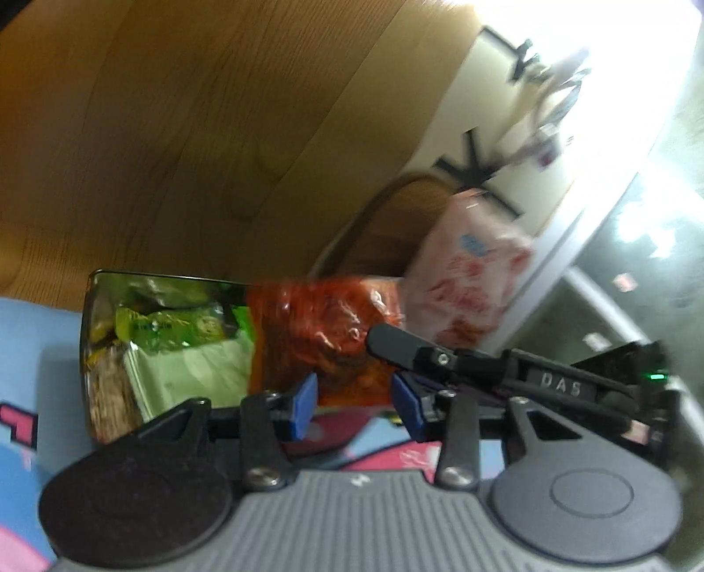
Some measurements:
Between the spot at (518, 179) and the spot at (409, 267), the object deeper in the scene is the spot at (518, 179).
For the spot at (601, 508) versus the spot at (533, 208), closer to the camera is the spot at (601, 508).
In this image, the depth of the spot at (603, 205) is roughly 46.2 cm.
The actual distance between the spot at (518, 179) and the spot at (139, 78) is close to 48.4 cm.
